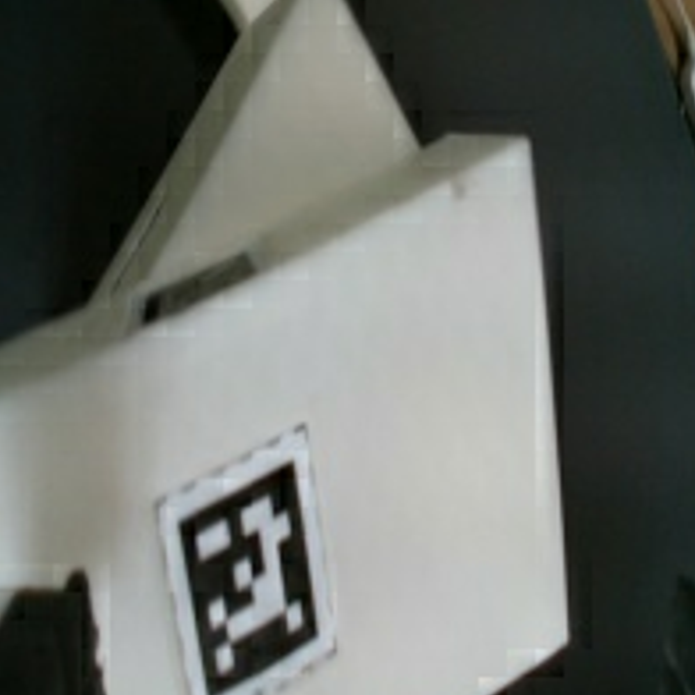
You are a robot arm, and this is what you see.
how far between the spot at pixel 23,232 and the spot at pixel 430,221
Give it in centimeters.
I get 19.3 centimeters.
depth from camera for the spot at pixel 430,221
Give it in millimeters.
Its depth is about 96 millimeters.
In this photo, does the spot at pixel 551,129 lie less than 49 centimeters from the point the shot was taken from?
yes
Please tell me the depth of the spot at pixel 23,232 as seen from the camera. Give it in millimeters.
Close to 224 millimeters.
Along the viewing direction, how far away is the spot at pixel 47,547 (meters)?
0.085 meters, roughly.
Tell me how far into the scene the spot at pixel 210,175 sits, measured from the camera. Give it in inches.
About 4.5 inches.
